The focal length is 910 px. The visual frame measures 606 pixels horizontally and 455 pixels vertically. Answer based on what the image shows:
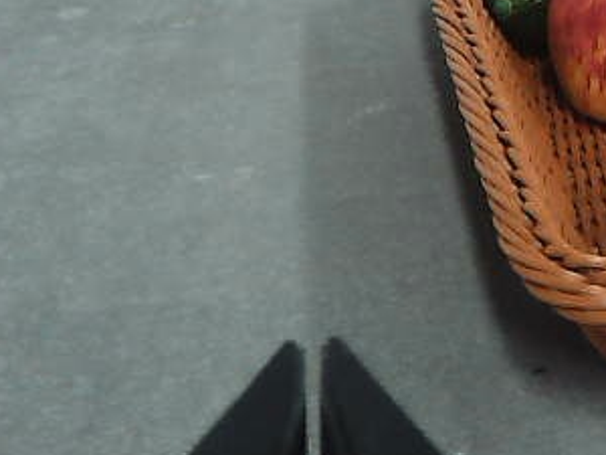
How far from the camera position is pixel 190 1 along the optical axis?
519 millimetres

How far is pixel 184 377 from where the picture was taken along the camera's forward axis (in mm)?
287

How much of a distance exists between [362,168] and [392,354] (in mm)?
101

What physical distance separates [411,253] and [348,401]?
21.7 centimetres

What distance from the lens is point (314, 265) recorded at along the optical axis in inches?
12.62

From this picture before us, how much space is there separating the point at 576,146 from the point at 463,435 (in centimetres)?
13.3

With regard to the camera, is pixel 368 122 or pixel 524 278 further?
pixel 368 122

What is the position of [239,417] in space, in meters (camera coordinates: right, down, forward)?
(-0.007, 0.021, 0.102)

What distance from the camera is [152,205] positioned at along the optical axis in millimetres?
362

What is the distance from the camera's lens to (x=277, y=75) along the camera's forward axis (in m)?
0.43

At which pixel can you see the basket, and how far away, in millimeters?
(544, 245), 223 millimeters

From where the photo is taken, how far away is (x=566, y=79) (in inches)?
13.47

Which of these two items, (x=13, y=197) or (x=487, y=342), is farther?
(x=13, y=197)

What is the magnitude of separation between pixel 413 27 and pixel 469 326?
212 millimetres

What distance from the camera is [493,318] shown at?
0.951 ft

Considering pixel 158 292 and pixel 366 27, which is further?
pixel 366 27

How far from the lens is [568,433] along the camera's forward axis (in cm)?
25.3

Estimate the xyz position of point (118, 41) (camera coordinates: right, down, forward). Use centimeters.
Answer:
(-9.9, -9.9, 48.4)
